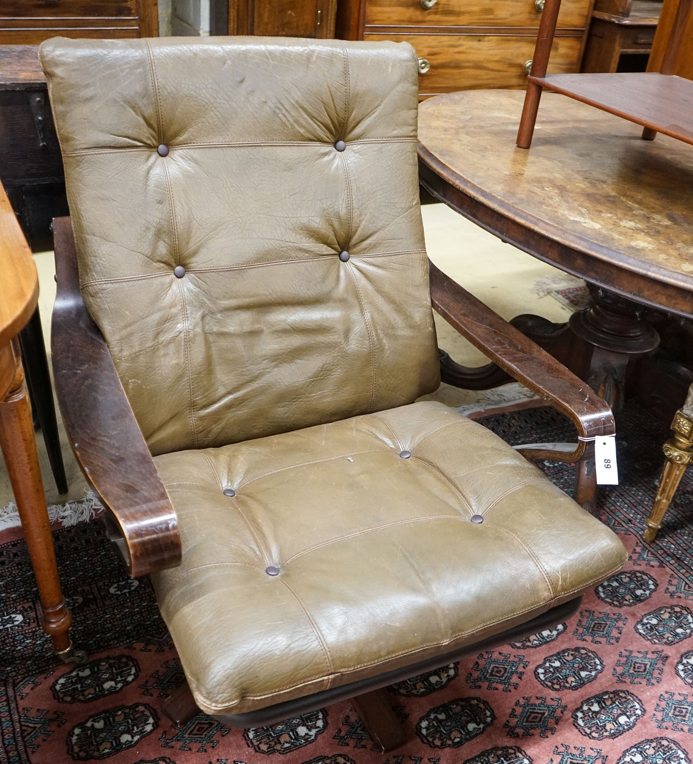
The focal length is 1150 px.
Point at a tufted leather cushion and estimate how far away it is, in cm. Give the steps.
Position in the image: (362, 551)
Endpoints: (156, 589), (606, 528)
Size in the image = √((606 - 156)² + (589 - 528)²) = 454 px
Actual size ≈ 56.6 cm
Depth = focal length × actual size / size in the image = 1150 × 56.6 / 454 = 143.4 cm
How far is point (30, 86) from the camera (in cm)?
184.2
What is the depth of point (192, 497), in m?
1.50
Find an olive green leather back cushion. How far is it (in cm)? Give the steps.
Position in the image: (248, 227)
Endpoints: (166, 40), (331, 419)
Size in the image = √((331 - 166)² + (419 - 40)²) = 413 px
Actual size ≈ 58.2 cm
Depth = focal length × actual size / size in the image = 1150 × 58.2 / 413 = 162.1 cm
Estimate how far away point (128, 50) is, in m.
1.53
